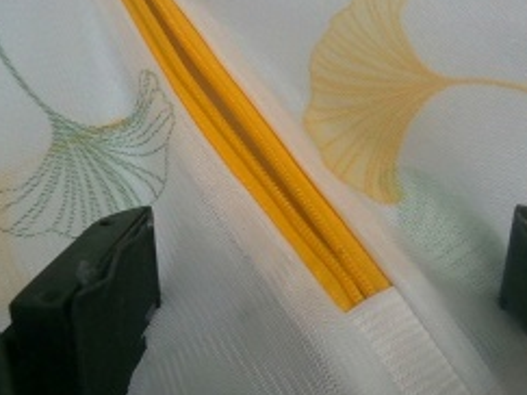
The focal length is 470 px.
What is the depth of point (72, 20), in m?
0.14
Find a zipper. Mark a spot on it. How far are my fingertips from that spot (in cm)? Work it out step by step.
Where the fingertips would meet: at (327, 237), depth ≈ 11.2 cm
Zipper: at (228, 118), depth ≈ 12.4 cm
Forward = object depth - fingertip depth = 12.4 - 11.2 = 1.2 cm
Right of the fingertips ≈ -2.5 cm
Down from the fingertips ≈ -3.1 cm
Total distance = sqrt(forward^2 + right^2 + down^2) = sqrt(1.2^2 + (-2.5)^2 + (-3.1)^2) = 4.2 cm
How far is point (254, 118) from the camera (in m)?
0.12
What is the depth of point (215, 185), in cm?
11.6
